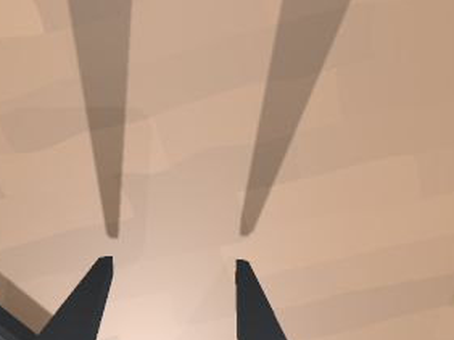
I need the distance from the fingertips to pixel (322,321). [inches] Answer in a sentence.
I'd put it at 1.8 inches.
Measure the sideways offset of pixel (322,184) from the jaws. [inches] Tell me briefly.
Just about 1.4 inches right.
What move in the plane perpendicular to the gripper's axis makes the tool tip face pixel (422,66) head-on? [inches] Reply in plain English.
2.1 inches right and 2.0 inches up to line up with pixel (422,66).
